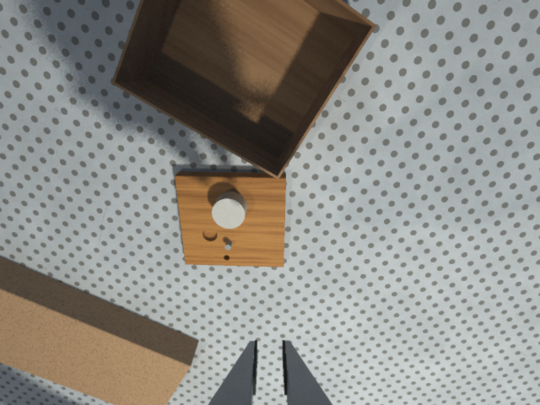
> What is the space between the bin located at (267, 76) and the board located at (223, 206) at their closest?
about 11 mm
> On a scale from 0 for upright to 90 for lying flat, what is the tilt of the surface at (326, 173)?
about 90°
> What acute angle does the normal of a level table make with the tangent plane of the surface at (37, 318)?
about 90°
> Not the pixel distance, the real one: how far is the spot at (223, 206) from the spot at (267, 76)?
about 108 mm
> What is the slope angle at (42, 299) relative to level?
about 90°
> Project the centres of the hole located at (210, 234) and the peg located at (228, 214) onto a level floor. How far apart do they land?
about 36 mm
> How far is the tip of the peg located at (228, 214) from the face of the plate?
about 16 mm
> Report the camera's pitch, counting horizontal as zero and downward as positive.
about 67°
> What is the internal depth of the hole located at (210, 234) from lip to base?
about 4 mm
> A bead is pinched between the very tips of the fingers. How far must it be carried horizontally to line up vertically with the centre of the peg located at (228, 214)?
about 54 mm
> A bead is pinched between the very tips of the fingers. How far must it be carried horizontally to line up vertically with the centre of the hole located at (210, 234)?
about 61 mm
